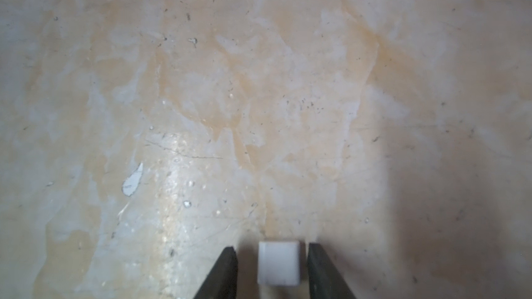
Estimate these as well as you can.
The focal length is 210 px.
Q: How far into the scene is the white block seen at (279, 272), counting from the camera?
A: 9.3 cm
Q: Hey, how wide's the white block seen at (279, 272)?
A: 1.9 cm
